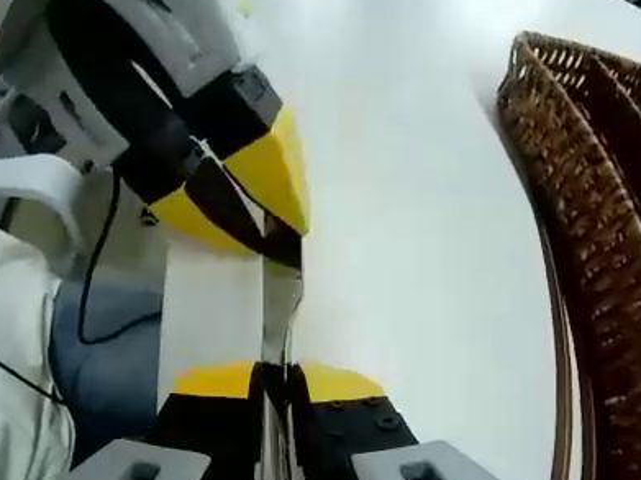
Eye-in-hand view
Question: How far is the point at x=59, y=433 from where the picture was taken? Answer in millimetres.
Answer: 235 millimetres

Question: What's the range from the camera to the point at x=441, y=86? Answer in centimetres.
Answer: 20.8 centimetres

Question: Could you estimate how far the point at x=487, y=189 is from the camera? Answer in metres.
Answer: 0.168 metres

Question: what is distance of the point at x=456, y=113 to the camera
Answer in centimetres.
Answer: 19.5 centimetres

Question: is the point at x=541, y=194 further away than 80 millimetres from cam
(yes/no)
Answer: Yes

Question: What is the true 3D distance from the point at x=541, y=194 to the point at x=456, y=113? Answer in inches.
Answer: 2.9 inches

